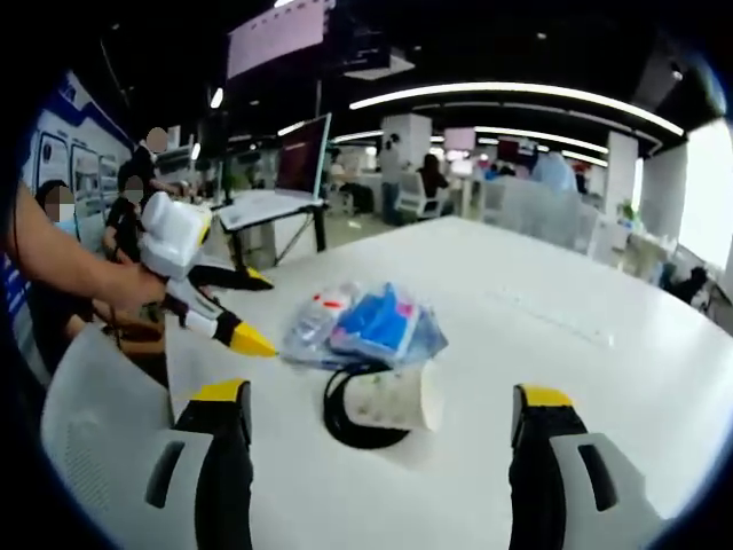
(1) Tell me which of the cup near (x=396, y=398) and point (x=457, y=376) sits nearer to the lens.
Solution: the cup near (x=396, y=398)
(2) From the viewpoint of this shot, is point (x=337, y=215) under 200 cm away? Answer yes or no.
Solution: no
(3) depth of point (x=361, y=188)
Solution: ~430.7 cm
(4) Compute the depth of point (x=499, y=391) in camera coordinates.
Solution: ~25.5 cm
(5) I'd like the distance from the camera to point (x=406, y=281).
Solution: ~52.3 cm
(6) At what distance from the camera does point (x=341, y=252) appear?
Solution: ~67.8 cm
(7) Let me know the depth of point (x=478, y=440).
Solution: ~19.8 cm
(8) Distance between the cup near (x=396, y=398) and point (x=478, y=440) please
Solution: ~11.7 cm
